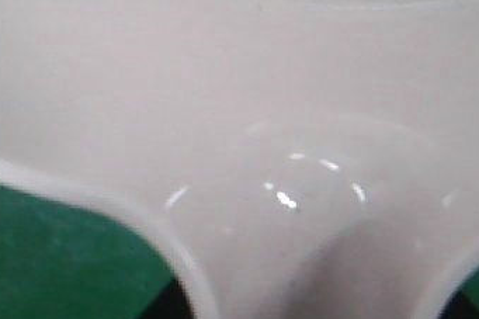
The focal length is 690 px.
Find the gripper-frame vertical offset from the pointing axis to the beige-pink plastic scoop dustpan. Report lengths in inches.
Up 1.4 inches.
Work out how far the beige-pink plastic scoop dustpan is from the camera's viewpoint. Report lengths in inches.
~4.9 inches.
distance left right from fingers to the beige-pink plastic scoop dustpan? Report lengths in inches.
Right 0.3 inches.
